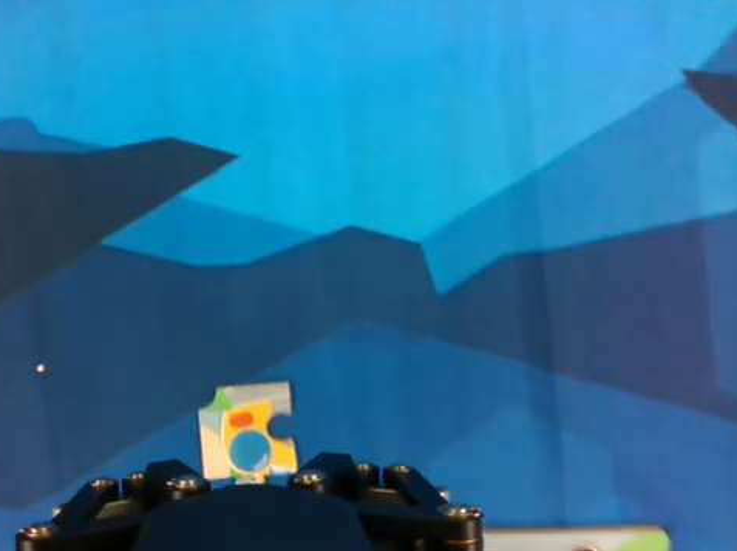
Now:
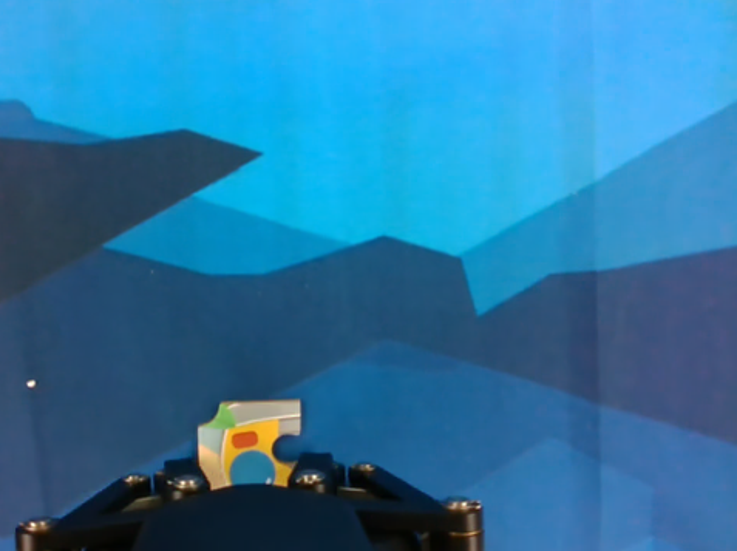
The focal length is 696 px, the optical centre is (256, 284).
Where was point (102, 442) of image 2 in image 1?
[105, 420]
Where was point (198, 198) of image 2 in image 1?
[183, 197]
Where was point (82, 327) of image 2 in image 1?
[85, 316]
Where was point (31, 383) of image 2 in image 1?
[40, 368]
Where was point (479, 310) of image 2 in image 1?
[440, 290]
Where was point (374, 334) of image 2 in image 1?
[346, 314]
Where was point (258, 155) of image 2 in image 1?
[234, 157]
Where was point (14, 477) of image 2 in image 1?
[27, 454]
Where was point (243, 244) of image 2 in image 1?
[225, 237]
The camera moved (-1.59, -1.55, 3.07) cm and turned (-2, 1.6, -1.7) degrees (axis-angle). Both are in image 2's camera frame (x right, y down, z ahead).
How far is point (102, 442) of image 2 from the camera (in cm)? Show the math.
Same point in image 1: (105, 420)
Lens distortion: small
Without the rotation = (105, 420) rotated by (2, -1.6, 1.7) degrees = (82, 391)
Parallax in y = 391 - 442 = -51 px
Pixels from centre = 391 - 284 = 107 px
Depth = (focal length * move down - pixels from centre * move ahead) / parallax = (696 * (-1.55) - 107 * 3.07) / (-51) = (-1078.8 - 328.49) / (-51) = -1407.29 / (-51) = 27.6 cm
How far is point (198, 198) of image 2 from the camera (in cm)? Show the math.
Same point in image 1: (183, 197)
Lens distortion: small
Without the rotation = (183, 197) rotated by (2, -1.6, 1.7) degrees = (166, 169)
Parallax in x = 166 - 198 = -32 px
Pixels from centre = 166 - 256 = -90 px
Depth = (focal length * move right - pixels from centre * move ahead) / parallax = (696 * (-1.59) - (-90) * 3.07) / (-32) = (-1106.64 - (-276.3)) / (-32) = -830.34 / (-32) = 25.9 cm
